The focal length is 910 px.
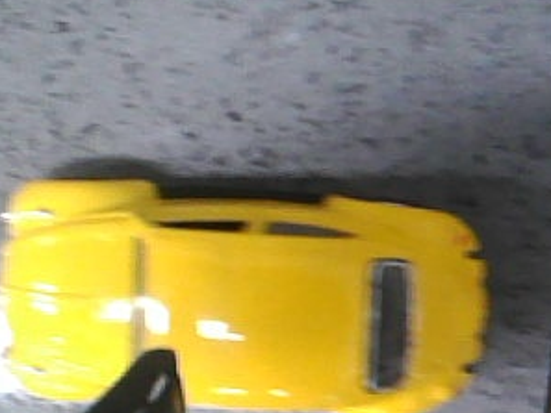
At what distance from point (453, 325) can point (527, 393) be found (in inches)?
1.41

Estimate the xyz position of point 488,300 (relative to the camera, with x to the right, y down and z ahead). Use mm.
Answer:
(50, 22, 210)

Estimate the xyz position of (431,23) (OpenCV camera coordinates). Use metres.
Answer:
(0.036, -0.043, 0.208)

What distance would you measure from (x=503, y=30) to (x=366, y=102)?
3.6cm

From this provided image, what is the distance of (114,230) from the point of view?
190 millimetres

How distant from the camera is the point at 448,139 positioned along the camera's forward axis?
0.209 m

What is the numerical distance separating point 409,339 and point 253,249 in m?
0.036

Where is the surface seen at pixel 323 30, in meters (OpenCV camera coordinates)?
(0.011, -0.041, 0.211)

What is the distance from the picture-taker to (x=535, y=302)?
20.9 centimetres

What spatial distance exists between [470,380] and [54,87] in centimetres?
11.9

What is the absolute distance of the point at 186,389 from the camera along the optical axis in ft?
0.580

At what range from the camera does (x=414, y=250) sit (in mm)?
187

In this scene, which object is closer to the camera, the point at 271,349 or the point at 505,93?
the point at 271,349

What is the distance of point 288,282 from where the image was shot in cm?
17.9

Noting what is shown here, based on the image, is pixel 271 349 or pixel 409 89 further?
pixel 409 89

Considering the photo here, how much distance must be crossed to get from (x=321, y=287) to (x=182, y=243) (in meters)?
0.029

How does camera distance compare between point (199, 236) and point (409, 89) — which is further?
point (409, 89)

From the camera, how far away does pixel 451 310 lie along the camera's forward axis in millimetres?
188

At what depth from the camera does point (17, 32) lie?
22.1 centimetres

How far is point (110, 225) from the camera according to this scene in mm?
192
